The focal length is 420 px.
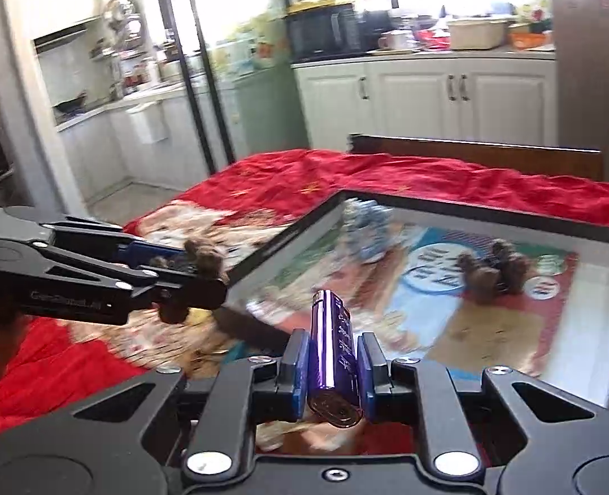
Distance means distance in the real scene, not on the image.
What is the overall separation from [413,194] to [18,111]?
1.406 m

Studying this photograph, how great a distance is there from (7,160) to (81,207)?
36.2 cm

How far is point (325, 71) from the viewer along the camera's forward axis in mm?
1979

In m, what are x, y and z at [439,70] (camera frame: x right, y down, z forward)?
(0.563, -0.748, 1.605)

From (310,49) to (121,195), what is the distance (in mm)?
2258

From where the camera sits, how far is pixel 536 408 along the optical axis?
0.072 meters

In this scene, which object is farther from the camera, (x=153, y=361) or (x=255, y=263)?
(x=255, y=263)

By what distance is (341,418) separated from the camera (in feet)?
0.374

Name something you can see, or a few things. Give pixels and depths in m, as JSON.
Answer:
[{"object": "purple lighter", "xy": [332, 352], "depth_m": 0.121}]

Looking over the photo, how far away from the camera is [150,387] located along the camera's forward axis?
82 mm

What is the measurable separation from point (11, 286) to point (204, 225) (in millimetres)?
423

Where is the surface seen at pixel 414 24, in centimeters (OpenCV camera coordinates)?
(51.7, -108.2, 178.3)

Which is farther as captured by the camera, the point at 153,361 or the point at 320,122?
the point at 320,122

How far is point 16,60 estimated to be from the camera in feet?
3.639

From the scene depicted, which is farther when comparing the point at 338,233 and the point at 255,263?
the point at 338,233

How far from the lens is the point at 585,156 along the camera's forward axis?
0.487m

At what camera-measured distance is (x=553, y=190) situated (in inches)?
16.98

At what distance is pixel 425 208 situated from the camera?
0.419m
